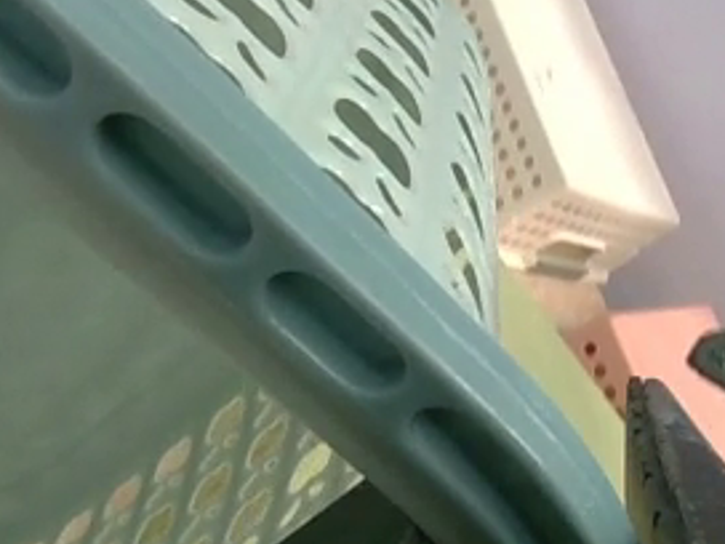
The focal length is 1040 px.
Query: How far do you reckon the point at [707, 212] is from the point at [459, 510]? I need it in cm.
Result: 80.6 cm
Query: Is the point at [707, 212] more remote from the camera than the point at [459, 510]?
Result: yep
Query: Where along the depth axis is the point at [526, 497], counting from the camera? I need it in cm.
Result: 9.0 cm
